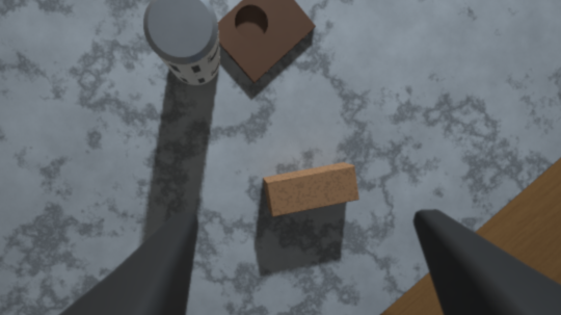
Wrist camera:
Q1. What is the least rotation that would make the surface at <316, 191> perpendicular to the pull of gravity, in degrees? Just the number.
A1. 0

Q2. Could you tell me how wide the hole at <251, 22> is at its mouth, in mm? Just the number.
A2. 36

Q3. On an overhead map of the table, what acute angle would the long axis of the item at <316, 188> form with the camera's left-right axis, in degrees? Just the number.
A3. 10

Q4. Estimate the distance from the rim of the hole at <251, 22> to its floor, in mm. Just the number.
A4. 8

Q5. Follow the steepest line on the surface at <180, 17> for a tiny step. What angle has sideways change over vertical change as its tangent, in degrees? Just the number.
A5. 90

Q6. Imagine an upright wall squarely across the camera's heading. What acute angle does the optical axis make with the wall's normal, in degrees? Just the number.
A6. 80

